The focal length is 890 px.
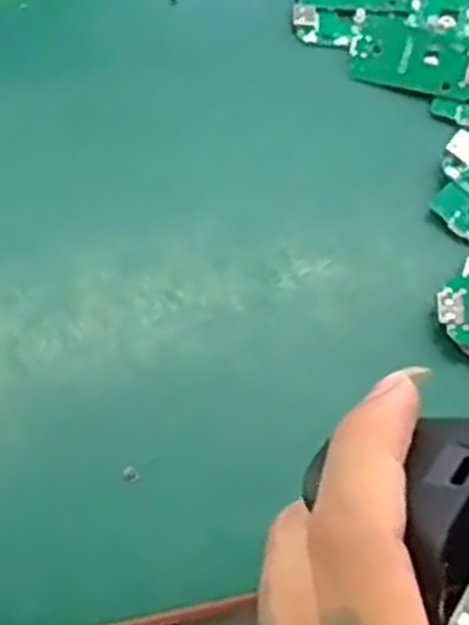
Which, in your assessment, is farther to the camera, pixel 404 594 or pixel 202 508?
pixel 202 508

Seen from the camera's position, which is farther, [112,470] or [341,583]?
[112,470]

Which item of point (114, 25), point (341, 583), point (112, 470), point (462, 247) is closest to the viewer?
point (341, 583)

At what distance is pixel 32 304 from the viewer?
0.371 meters

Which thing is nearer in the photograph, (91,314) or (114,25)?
(91,314)

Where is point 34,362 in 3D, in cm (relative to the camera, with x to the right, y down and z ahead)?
(-8.2, 2.0, 36.2)

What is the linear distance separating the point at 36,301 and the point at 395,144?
0.179m

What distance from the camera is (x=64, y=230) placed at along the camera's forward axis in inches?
15.31

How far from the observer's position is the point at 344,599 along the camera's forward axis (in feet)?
0.604

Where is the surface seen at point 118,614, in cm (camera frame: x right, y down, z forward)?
(-4.3, 10.9, 34.0)

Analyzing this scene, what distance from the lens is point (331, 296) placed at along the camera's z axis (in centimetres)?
38.6

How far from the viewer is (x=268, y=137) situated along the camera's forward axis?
42.2 cm

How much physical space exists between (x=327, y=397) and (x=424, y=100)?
15.5 centimetres

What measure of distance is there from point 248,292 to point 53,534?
4.92 inches

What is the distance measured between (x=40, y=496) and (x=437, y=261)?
0.630 ft

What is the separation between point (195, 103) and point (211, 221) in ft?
0.219

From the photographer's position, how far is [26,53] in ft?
1.416

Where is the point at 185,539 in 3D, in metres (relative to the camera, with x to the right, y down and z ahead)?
(-0.020, 0.086, 0.356)

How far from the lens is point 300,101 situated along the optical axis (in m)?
0.430

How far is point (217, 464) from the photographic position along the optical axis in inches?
14.41

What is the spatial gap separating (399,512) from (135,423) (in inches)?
7.20

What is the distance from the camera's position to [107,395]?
0.360m

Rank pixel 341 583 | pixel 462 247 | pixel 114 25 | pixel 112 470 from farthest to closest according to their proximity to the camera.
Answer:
1. pixel 114 25
2. pixel 462 247
3. pixel 112 470
4. pixel 341 583
